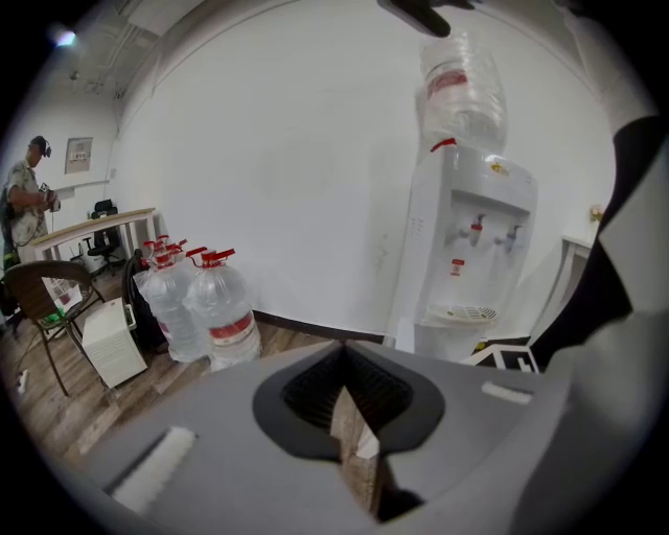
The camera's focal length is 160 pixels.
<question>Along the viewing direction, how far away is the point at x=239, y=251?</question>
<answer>It's 28.9 inches away.</answer>
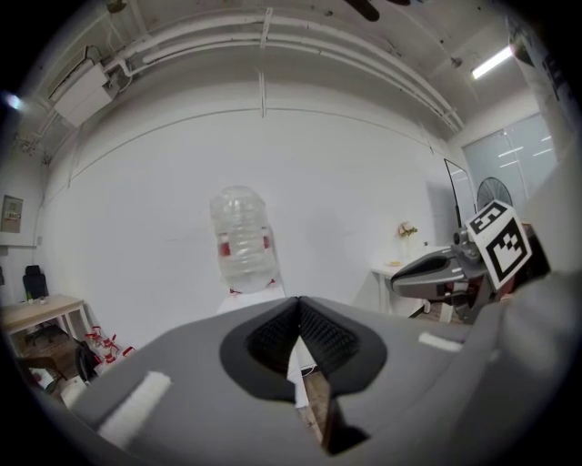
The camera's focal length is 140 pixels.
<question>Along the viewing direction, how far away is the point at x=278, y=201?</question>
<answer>It's 32.9 inches away.</answer>
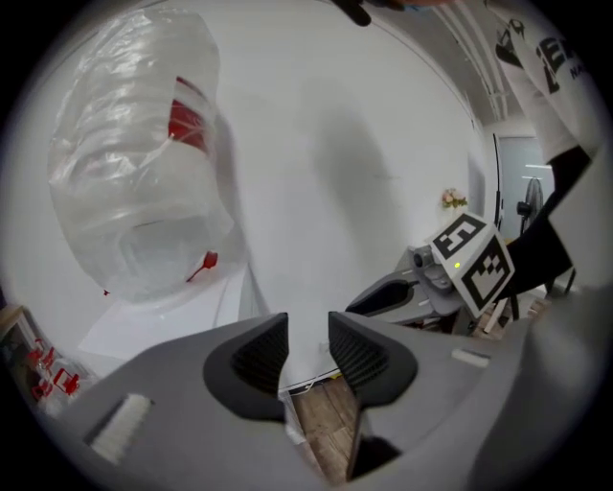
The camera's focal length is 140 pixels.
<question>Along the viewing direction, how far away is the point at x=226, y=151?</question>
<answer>It's 11.0 inches away.</answer>
